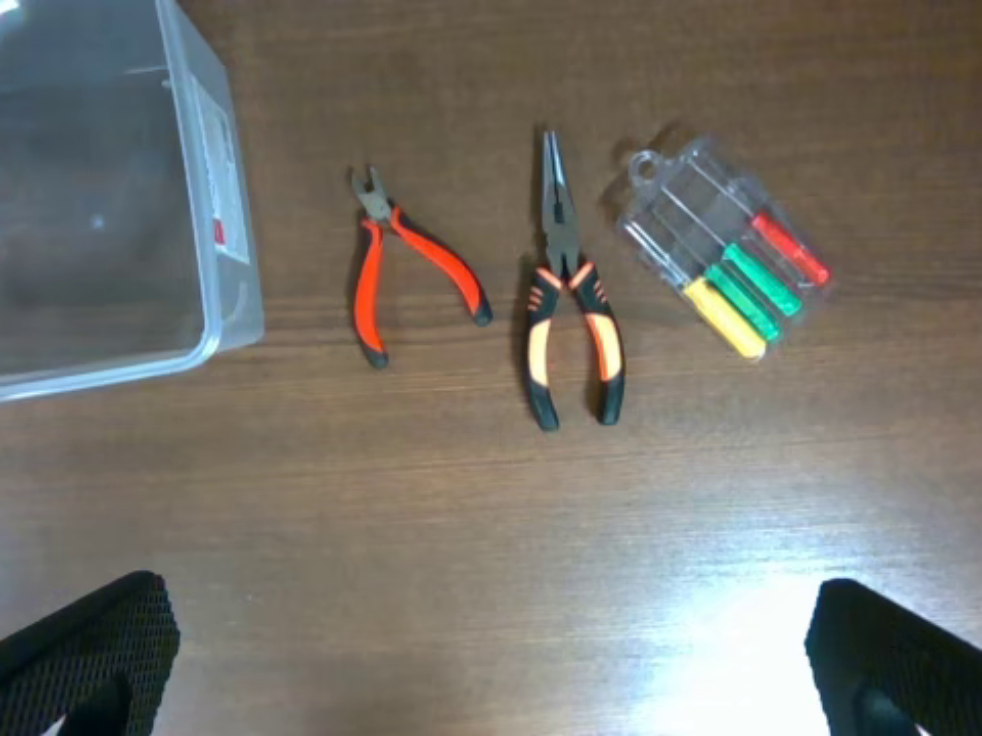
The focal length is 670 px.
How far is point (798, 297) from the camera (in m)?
0.379
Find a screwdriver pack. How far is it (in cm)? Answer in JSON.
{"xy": [704, 223], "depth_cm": 37.9}
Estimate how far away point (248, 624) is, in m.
0.393
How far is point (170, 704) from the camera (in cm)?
39.5
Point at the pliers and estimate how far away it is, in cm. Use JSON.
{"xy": [385, 215], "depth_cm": 37.5}
